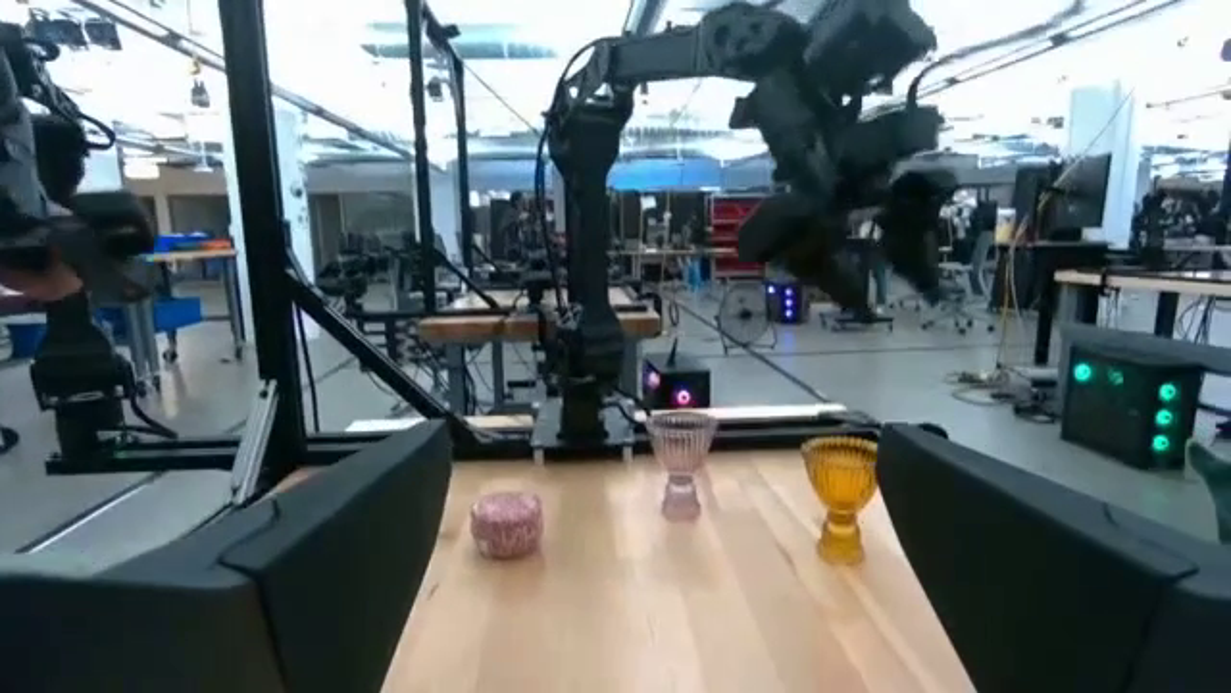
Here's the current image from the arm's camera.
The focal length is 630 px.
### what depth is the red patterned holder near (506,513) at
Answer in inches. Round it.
about 21in

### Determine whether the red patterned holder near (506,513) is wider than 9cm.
no

